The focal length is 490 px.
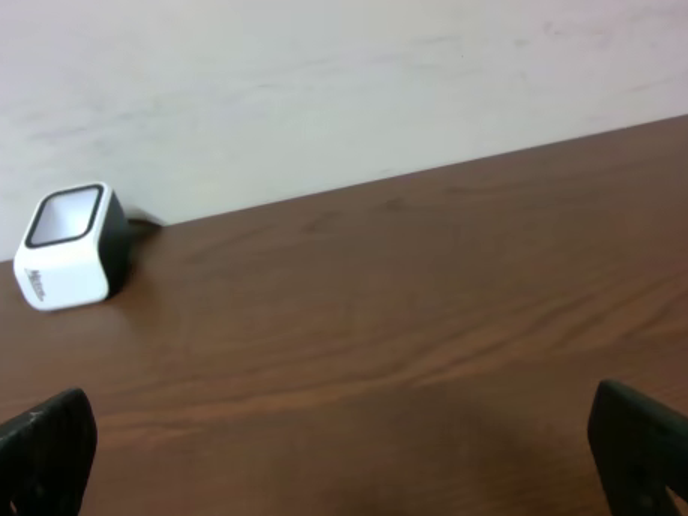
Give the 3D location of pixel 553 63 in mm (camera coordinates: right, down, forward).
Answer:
(238, -220, 551)

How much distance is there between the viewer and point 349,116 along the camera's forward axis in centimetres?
56.0

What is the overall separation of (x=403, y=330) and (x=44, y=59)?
46.7 cm

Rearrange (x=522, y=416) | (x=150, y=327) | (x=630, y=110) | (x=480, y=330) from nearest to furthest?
1. (x=522, y=416)
2. (x=480, y=330)
3. (x=150, y=327)
4. (x=630, y=110)

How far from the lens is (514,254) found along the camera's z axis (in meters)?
0.420

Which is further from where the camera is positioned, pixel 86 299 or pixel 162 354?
pixel 86 299

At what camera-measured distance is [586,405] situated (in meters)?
0.279

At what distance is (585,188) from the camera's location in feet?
1.620

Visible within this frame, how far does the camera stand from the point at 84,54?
1.649 feet

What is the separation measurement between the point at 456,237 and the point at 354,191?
174mm

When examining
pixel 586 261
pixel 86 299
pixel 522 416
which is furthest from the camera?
pixel 86 299

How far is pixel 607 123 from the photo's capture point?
59.4cm

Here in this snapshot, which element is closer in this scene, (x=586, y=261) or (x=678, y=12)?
(x=586, y=261)

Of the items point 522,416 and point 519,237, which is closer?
point 522,416

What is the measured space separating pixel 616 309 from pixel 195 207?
466 millimetres

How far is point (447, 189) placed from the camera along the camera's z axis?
549 mm

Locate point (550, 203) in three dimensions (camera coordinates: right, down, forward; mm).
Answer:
(203, -54, 480)

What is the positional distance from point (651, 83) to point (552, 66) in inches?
5.00

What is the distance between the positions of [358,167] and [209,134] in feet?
0.592

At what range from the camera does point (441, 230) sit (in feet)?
1.556

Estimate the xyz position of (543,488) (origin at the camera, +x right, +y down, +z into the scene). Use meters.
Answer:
(0.099, 0.115, 0.244)

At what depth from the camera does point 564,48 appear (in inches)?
21.42

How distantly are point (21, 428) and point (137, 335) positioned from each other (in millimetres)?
371
